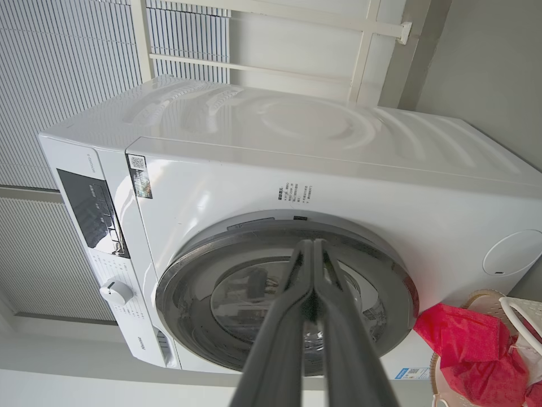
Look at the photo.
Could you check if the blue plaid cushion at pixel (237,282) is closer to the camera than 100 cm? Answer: There isn't a blue plaid cushion in this view.
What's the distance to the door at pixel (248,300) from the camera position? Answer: 55.0 cm
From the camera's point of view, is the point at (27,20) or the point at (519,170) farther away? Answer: The point at (27,20)
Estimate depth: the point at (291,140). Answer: 45.2 cm
